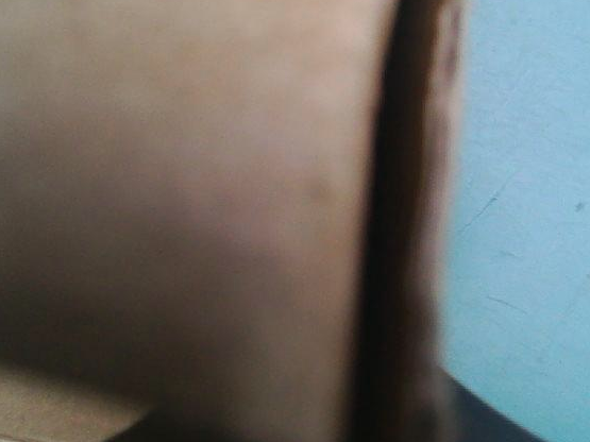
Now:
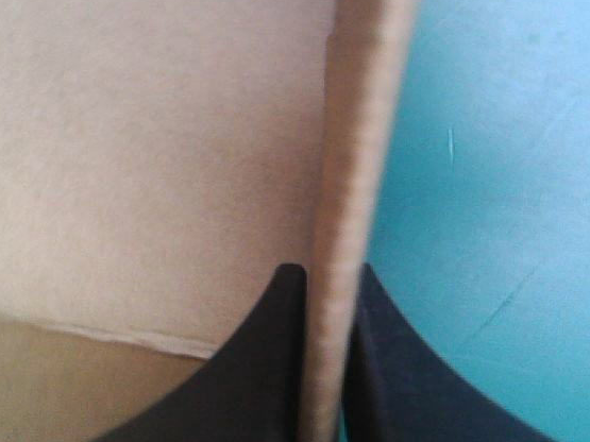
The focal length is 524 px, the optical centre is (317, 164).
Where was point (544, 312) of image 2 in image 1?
[520, 208]
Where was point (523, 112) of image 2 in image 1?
[507, 66]
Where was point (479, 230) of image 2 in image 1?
[477, 146]
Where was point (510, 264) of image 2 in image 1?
[497, 171]
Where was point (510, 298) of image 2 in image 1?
[496, 196]
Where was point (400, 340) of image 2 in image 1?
on the gripper
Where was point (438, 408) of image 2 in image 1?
on the gripper
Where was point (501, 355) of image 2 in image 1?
[489, 240]
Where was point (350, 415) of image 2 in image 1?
on the gripper
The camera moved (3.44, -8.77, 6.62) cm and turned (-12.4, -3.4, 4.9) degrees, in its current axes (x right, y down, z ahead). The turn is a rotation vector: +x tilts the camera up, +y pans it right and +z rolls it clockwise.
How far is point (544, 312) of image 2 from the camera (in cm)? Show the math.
Same point in image 1: (520, 208)
Lens distortion: small
Without the rotation = (520, 208) rotated by (12.4, 3.4, -4.9) degrees = (557, 74)
Shift in y = 74 − 312 = -238 px
Pixels from centre = 74 − 164 = -90 px
Depth = (focal length × move down − pixels from centre × move ahead) ÷ shift = (524 × (-8.77) − (-90) × 6.62) ÷ (-238) = (-4595.48 − (-595.8)) ÷ (-238) = -3999.68 ÷ (-238) = 16.8 cm
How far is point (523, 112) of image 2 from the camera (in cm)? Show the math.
Same point in image 1: (507, 66)
Lens distortion: small
Without the rotation = (507, 66) rotated by (12.4, 3.4, -4.9) degrees = (543, -82)
Shift in y = -82 − 112 = -194 px
Pixels from centre = -82 − 164 = -246 px
Depth = (focal length × move down − pixels from centre × move ahead) ÷ shift = (524 × (-8.77) − (-246) × 6.62) ÷ (-194) = (-4595.48 − (-1628.52)) ÷ (-194) = -2966.96 ÷ (-194) = 15.3 cm
